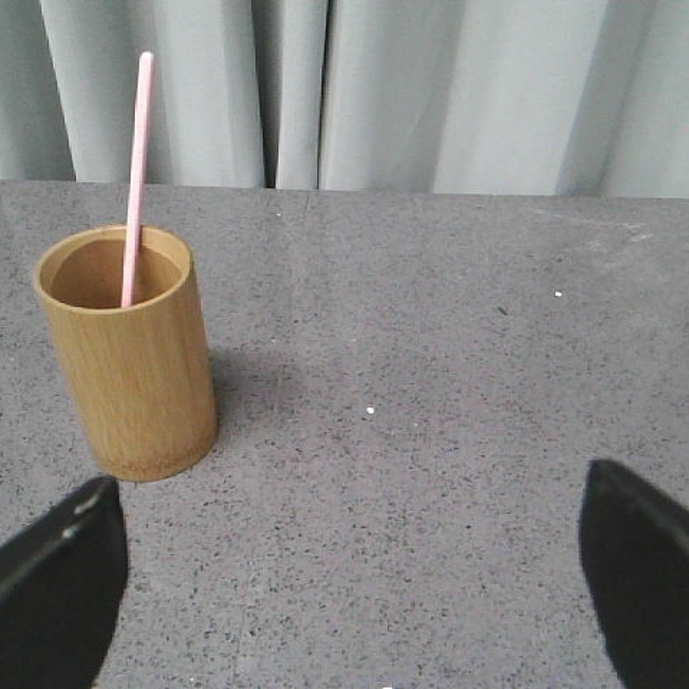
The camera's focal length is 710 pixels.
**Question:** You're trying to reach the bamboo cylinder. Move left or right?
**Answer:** Left

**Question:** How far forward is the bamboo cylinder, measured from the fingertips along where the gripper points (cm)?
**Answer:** 23 centimetres

